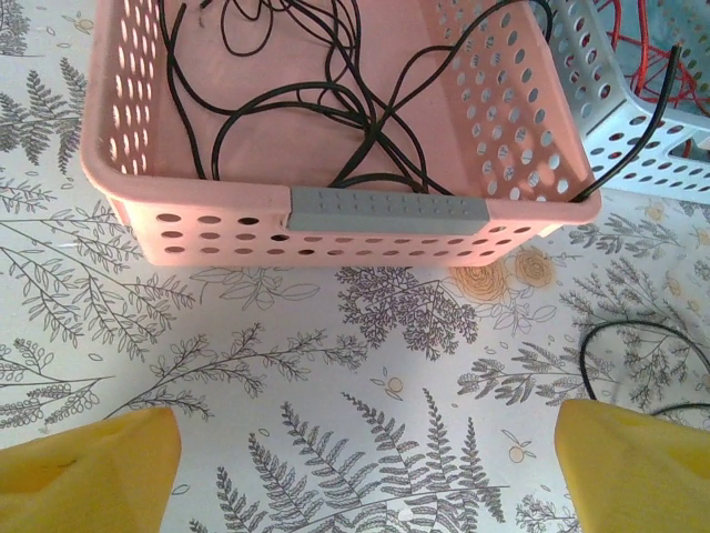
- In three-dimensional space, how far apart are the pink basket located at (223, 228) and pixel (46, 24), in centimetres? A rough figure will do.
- Around 19 centimetres, point to point.
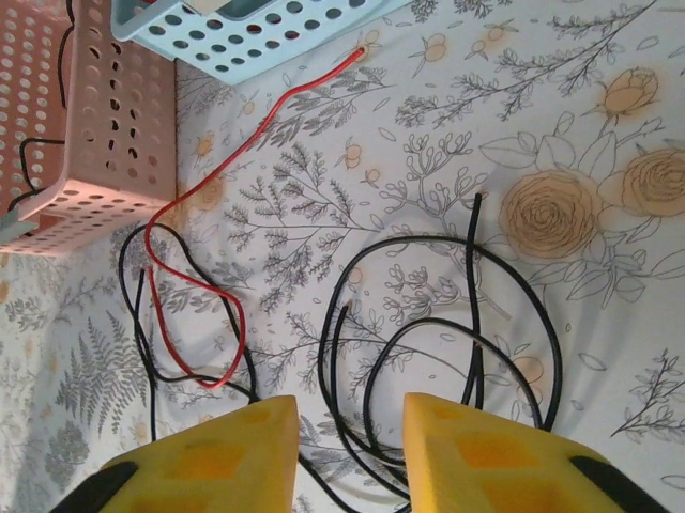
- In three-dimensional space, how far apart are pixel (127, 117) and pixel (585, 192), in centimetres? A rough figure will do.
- Around 29 centimetres, point to point.
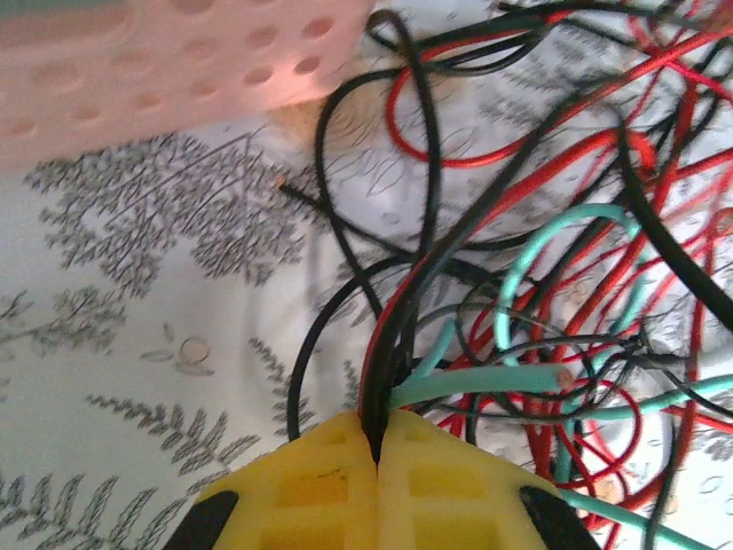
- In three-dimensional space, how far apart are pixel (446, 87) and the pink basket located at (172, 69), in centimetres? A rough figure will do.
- Around 10 centimetres, point to point.
